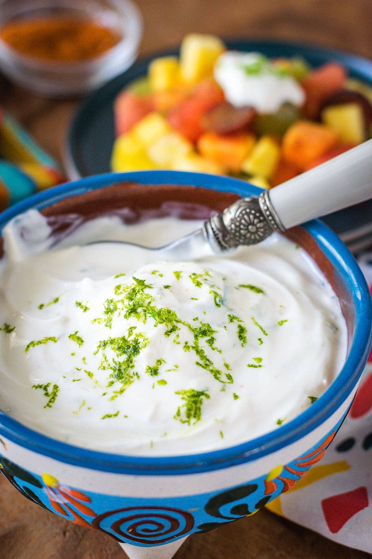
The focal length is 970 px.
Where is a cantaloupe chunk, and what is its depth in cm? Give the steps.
Position in the image: (226, 148)
Endpoints: (197, 146), (251, 150)
Apparent size = sqrt((251 - 197)^2 + (150 - 146)^2) = 54 px
Physical size ≈ 2.3 cm
Distance from the camera = focal length * physical size / apparent size = 970 * 2.3 / 54 = 41.3 cm
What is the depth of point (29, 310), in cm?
29.6
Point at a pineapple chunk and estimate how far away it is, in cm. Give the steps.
Position in the image: (197, 165)
Endpoints: (174, 161), (224, 169)
Apparent size = sqrt((224 - 174)^2 + (169 - 161)^2) = 51 px
Physical size ≈ 2.2 cm
Distance from the camera = focal length * physical size / apparent size = 970 * 2.2 / 51 = 41.8 cm
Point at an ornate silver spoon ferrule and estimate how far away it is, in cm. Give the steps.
Position in the image: (244, 223)
Endpoints: (207, 237), (275, 211)
Apparent size = sqrt((275 - 207)^2 + (237 - 211)^2) = 73 px
Physical size ≈ 2.2 cm
Distance from the camera = focal length * physical size / apparent size = 970 * 2.2 / 73 = 29.2 cm
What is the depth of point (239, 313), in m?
0.287
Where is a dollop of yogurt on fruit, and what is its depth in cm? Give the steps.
Position in the image: (255, 82)
Endpoints: (215, 65), (303, 101)
Apparent size = sqrt((303 - 215)^2 + (101 - 65)^2) = 95 px
Physical size ≈ 4.1 cm
Distance from the camera = focal length * physical size / apparent size = 970 * 4.1 / 95 = 41.9 cm
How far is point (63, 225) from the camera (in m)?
0.314
